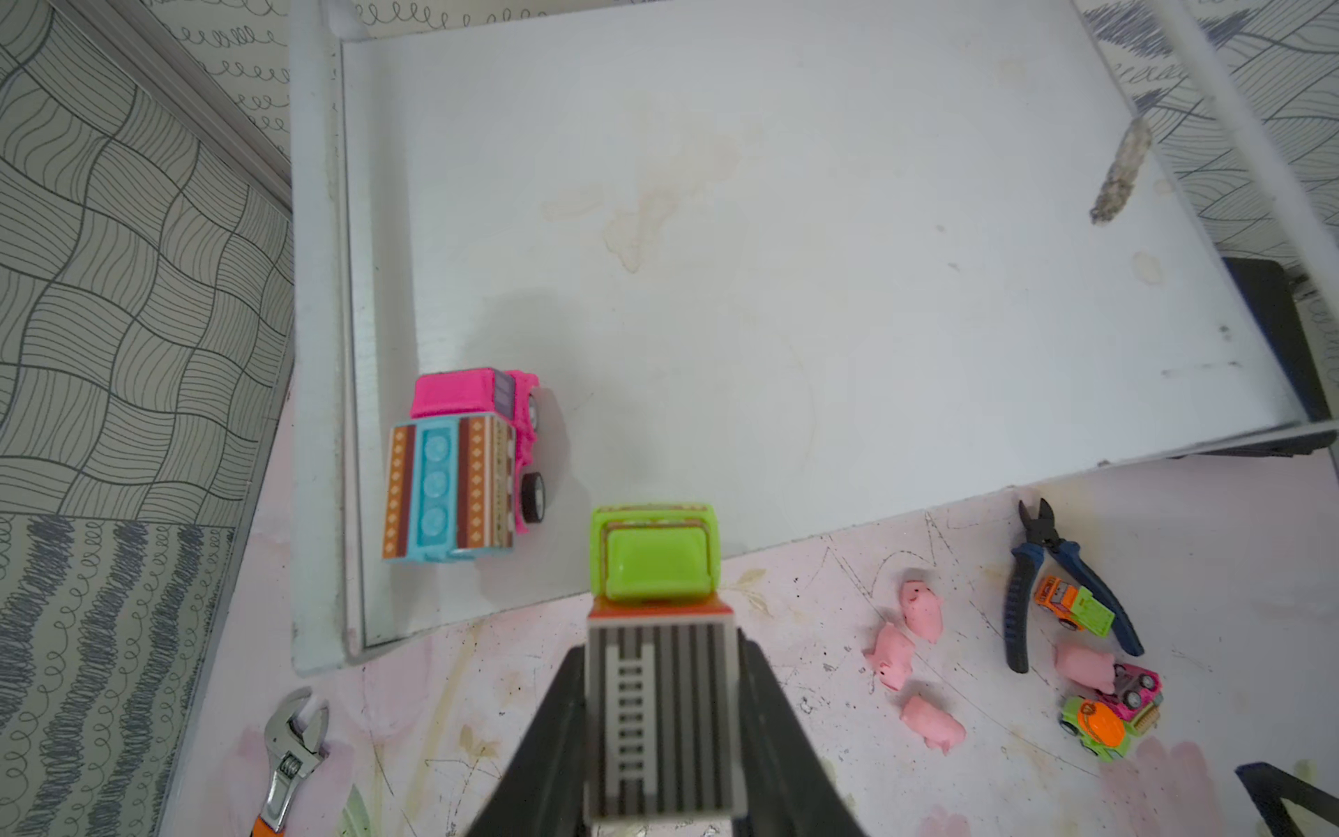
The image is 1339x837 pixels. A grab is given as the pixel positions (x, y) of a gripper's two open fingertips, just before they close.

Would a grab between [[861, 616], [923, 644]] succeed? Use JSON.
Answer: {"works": false, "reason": "blocked"}

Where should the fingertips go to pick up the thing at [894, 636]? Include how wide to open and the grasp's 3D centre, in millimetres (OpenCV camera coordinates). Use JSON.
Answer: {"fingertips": [[852, 642], [920, 664]], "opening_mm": 63, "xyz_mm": [208, 211, 431]}

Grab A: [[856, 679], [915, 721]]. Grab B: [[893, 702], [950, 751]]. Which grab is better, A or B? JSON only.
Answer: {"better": "B", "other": "finger_hits_object"}

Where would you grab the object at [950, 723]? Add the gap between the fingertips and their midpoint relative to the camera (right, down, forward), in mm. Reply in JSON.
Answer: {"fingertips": [[914, 746], [936, 692]], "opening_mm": 47, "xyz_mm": [237, 260, 418]}

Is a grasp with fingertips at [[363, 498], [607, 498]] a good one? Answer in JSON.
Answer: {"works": true}

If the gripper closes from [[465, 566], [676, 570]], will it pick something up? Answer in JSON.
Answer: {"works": false, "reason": "finger_hits_object"}

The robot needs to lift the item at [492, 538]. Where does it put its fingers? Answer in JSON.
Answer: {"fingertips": [[350, 439], [633, 467]]}

